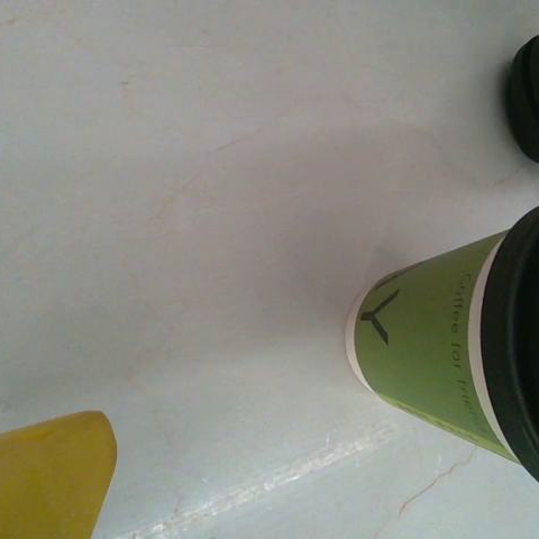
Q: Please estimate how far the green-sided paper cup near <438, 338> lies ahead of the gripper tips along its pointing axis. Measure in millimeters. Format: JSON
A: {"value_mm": 41}
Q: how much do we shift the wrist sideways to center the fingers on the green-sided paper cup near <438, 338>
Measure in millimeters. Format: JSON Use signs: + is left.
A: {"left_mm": -32}
